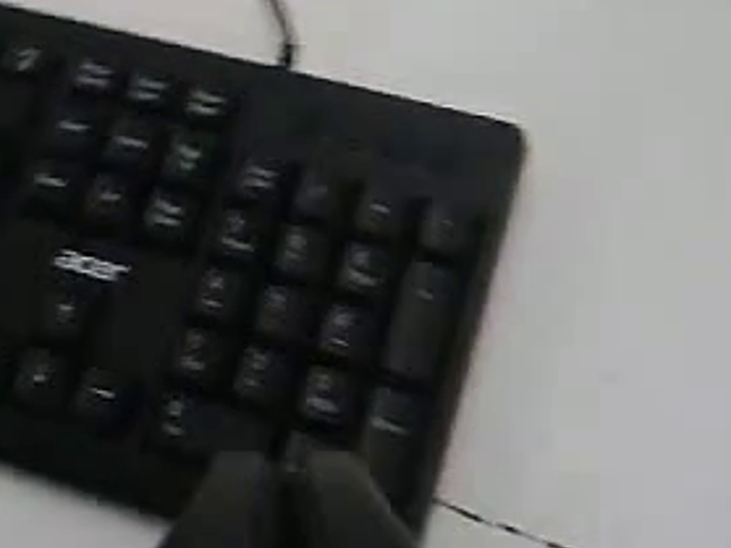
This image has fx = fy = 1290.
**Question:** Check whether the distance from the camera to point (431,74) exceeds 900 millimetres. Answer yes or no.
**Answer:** No

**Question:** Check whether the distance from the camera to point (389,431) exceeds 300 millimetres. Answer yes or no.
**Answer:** Yes

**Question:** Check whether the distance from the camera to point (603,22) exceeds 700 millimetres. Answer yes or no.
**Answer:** No

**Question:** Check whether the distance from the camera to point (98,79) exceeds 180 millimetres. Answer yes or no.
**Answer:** Yes

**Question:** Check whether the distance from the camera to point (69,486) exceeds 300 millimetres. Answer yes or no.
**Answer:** Yes

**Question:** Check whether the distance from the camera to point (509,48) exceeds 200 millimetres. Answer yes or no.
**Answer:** Yes

